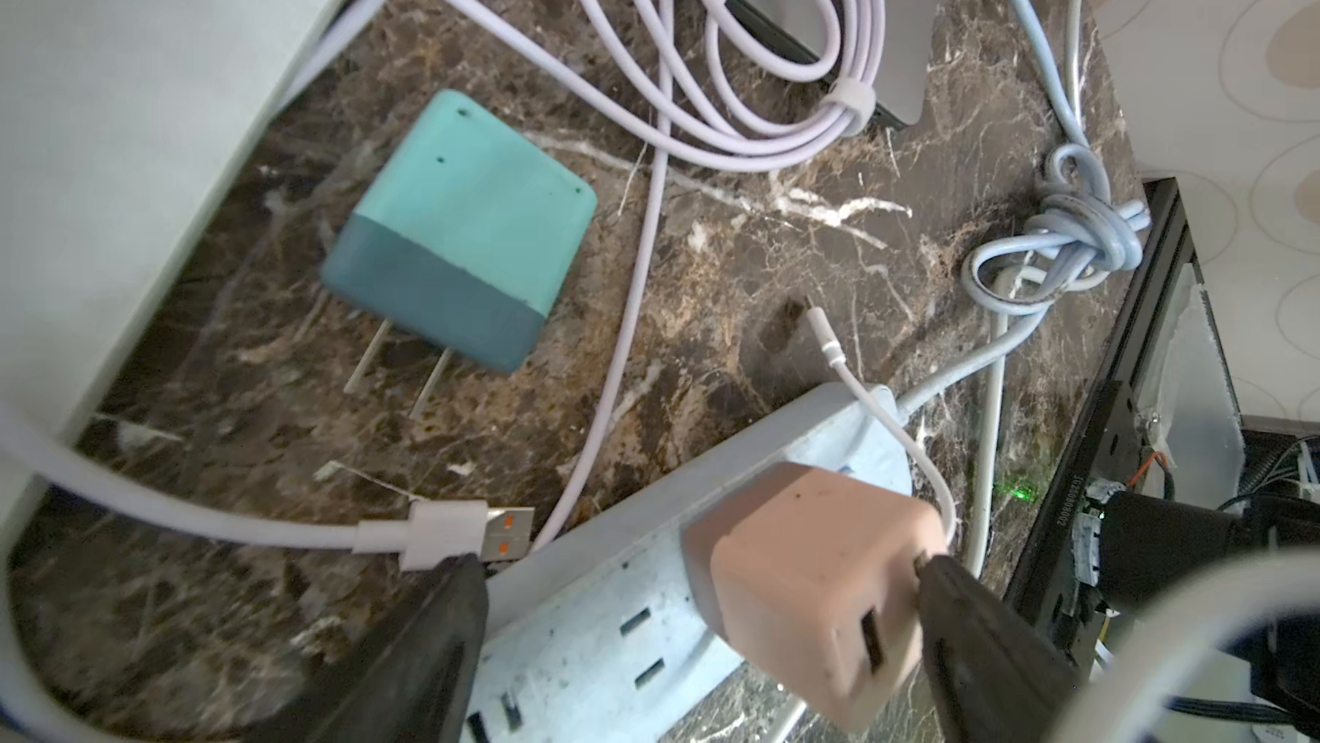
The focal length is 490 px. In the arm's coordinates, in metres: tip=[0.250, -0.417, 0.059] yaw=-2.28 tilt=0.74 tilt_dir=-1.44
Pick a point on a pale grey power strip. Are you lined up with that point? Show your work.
Pale grey power strip: pixel (601, 649)
Where the gripper would land if it went straight down: (639, 535)
Gap right in the image ≈ -0.010 m
Gap up in the image ≈ -0.021 m
Image right, in the arm's axes = (cos(yaw), sin(yaw)) = (cos(-2.28), sin(-2.28)) = (-0.651, -0.759)
Image up, in the arm's axes = (-sin(yaw), cos(yaw)) = (0.759, -0.651)
Move = gap right * image right + gap up * image up = -0.010 * (-0.651, -0.759) + (-0.021) * (0.759, -0.651) = (-0.009, 0.021) m
Goal = tip + move = (0.250, -0.417) + (-0.009, 0.021) = (0.241, -0.396) m
Distance to move = sqrt((-0.009)^2 + 0.021^2) = 0.023 m
Lined up (within 0.02 m)? 0.023 >= 0.02, so no
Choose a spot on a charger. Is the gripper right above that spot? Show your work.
Charger: pixel (805, 552)
Where the gripper would land if it went straight down: (639, 535)
Gap right in the image ≈ 0.024 m
Gap up in the image ≈ 0.002 m
Image right, in the arm's axes = (cos(yaw), sin(yaw)) = (cos(-2.28), sin(-2.28)) = (-0.651, -0.759)
Image up, in the arm's axes = (-sin(yaw), cos(yaw)) = (0.759, -0.651)
Move = gap right * image right + gap up * image up = 0.024 * (-0.651, -0.759) + 0.002 * (0.759, -0.651) = (-0.014, -0.020) m
Goal = tip + move = (0.250, -0.417) + (-0.014, -0.020) = (0.236, -0.437) m
Distance to move = sqrt((-0.014)^2 + (-0.020)^2) = 0.024 m
Lined up (within 0.02 m)? 0.024 >= 0.02, so no
